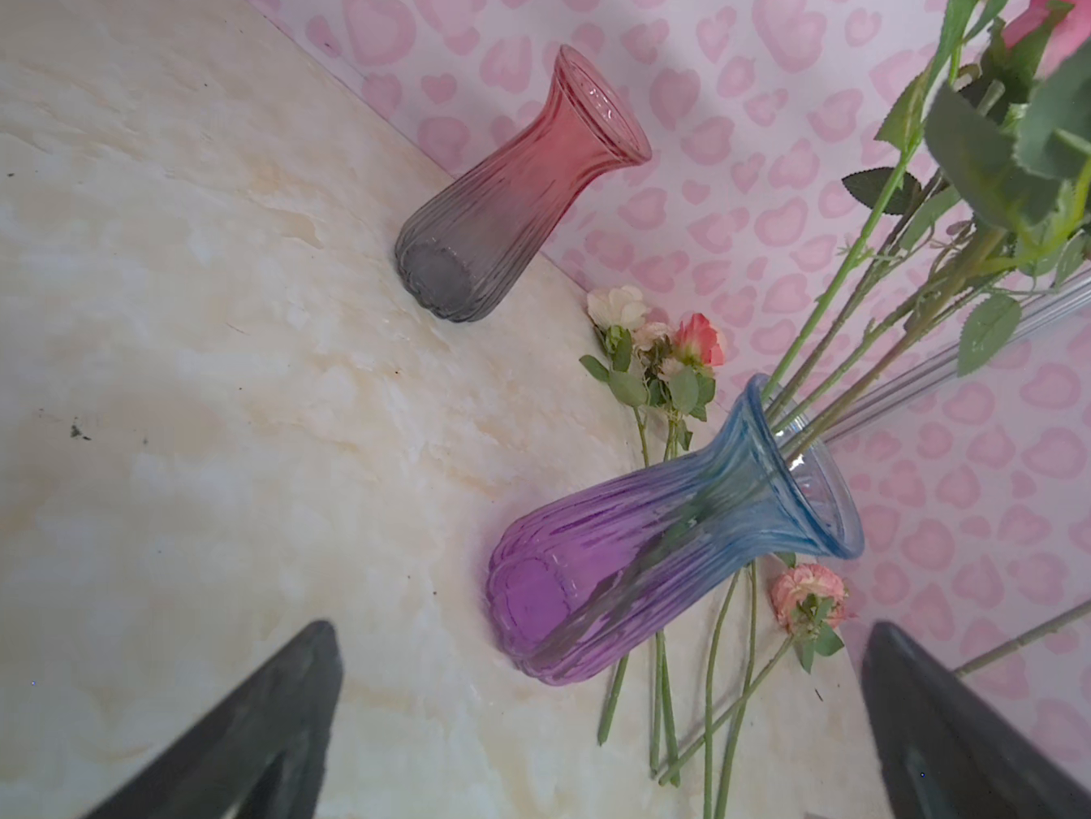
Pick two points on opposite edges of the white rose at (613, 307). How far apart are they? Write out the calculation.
True span ≈ 7.8 cm
Edge pixels: (587, 307), (648, 307)
Span in pixels = 648 - 587 = 61 px
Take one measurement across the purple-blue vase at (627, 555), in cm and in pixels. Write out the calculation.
True span ≈ 22.9 cm
Edge pixels: (494, 623), (830, 454)
Span in pixels = sqrt((830 - 494)^2 + (623 - 454)^2) = 376 px
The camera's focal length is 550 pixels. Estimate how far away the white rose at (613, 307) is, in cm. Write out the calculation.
Distance from the camera = focal length * true span / span in pixels = 550 * 7.8 / 61 = 70.3 cm
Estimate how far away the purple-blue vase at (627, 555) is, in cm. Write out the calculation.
Distance from the camera = focal length * true span / span in pixels = 550 * 22.9 / 376 = 33.5 cm
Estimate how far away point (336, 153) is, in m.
0.488
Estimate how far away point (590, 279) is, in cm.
77.3
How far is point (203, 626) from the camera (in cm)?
24.3
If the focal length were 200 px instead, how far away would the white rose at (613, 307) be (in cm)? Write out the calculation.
Distance from the camera = focal length * true span / span in pixels = 200 * 7.8 / 61 = 25.6 cm
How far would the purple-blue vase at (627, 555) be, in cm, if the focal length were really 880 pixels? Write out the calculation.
Distance from the camera = focal length * true span / span in pixels = 880 * 22.9 / 376 = 53.6 cm
